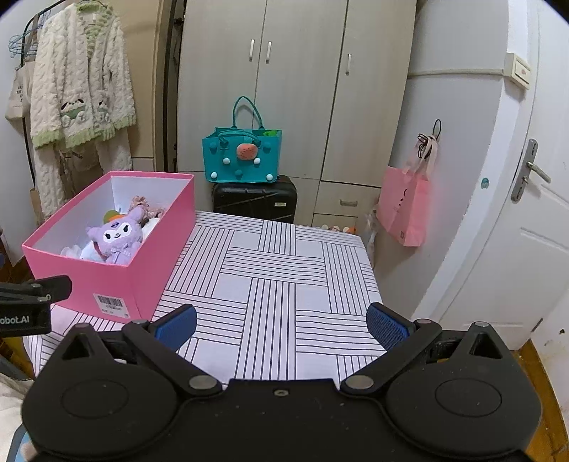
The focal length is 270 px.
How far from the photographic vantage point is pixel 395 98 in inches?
39.81

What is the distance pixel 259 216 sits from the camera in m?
1.075

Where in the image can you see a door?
(515, 231)

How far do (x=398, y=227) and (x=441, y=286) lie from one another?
0.279 m

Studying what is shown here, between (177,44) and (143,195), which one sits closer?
(143,195)

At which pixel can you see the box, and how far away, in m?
[117, 280], 0.252 m

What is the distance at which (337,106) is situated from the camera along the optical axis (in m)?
1.037

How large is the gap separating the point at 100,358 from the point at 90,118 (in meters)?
1.120

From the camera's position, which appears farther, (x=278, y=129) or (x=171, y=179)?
(x=278, y=129)

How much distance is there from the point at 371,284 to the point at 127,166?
127.9cm

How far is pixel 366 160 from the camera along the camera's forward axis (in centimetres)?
119.2

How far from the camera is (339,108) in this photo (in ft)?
3.413

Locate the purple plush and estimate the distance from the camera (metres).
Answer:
[113,238], 0.334 metres

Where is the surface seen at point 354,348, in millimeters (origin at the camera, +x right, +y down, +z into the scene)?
(99, 135, 326)

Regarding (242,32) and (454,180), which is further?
(242,32)

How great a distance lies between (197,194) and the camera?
3.998ft

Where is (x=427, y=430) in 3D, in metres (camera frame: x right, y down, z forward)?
(0.031, 0.039, 0.040)

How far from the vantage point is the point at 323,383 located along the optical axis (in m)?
0.063

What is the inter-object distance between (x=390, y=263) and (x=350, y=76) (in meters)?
0.866

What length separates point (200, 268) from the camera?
0.420 m
